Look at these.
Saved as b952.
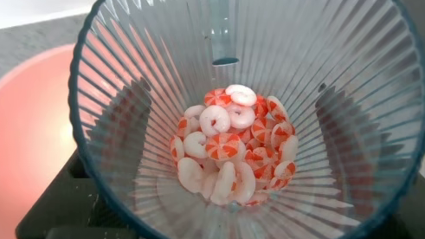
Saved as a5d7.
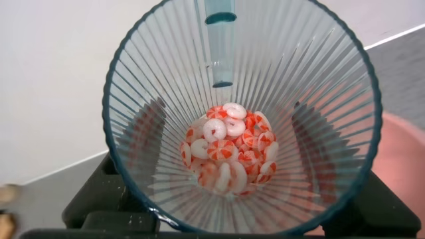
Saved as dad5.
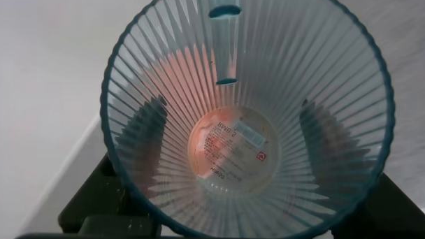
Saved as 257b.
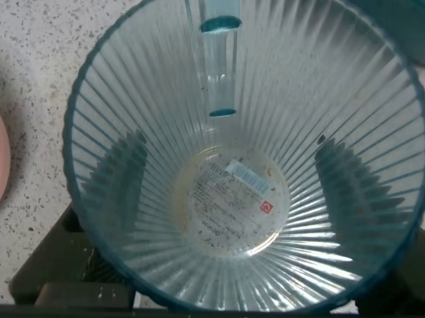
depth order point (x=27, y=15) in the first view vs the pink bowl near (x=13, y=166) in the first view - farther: Point (x=27, y=15) in the first view
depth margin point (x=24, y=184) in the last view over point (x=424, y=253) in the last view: 5.0 inches
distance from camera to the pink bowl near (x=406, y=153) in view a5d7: 7.2 inches
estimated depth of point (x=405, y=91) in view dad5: 7.6 inches
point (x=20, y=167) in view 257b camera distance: 8.0 inches
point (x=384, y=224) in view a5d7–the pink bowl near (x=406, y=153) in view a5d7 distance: 6.6 inches
